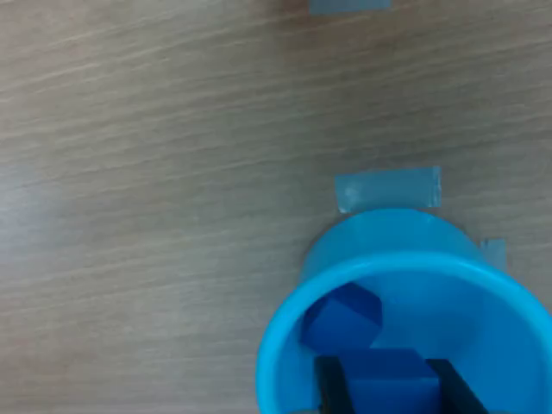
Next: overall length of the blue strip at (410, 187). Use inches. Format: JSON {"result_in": 1.7}
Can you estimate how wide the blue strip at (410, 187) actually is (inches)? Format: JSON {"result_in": 0.6}
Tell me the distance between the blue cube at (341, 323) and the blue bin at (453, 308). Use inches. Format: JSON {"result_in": 2.1}
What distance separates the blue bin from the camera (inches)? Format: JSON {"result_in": 9.3}
